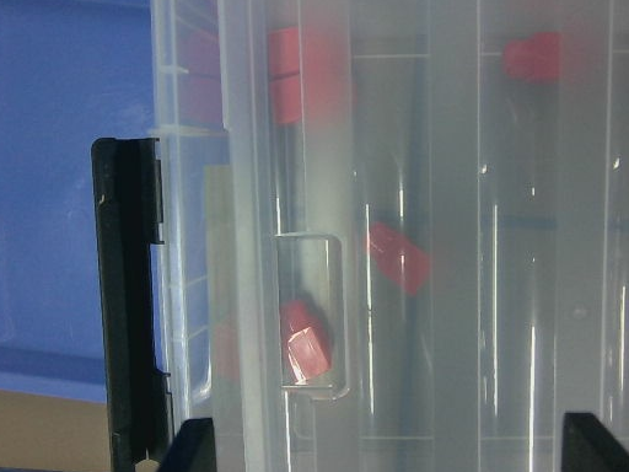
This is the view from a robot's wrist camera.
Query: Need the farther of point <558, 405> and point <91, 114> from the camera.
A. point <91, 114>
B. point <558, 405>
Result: A.
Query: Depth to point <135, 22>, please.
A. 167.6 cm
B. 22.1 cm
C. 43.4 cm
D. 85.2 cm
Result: C.
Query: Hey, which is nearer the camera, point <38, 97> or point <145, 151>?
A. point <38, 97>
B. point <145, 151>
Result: B.
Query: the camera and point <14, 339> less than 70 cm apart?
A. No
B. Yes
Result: B.
